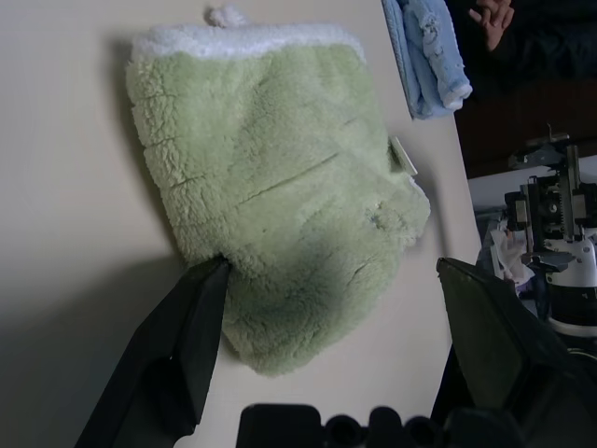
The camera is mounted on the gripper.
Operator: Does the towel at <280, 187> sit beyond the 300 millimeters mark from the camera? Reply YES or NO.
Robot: NO.
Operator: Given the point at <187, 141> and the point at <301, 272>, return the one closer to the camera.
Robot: The point at <187, 141>.
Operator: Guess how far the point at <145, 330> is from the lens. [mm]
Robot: 83 millimeters.
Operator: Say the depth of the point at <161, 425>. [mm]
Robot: 82 millimeters.
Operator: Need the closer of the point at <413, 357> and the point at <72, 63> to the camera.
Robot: The point at <72, 63>.
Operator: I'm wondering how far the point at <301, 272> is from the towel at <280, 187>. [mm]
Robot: 32 millimeters.
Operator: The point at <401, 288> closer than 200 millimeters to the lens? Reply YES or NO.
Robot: NO.
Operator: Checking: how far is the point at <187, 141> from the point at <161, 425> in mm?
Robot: 79 millimeters.
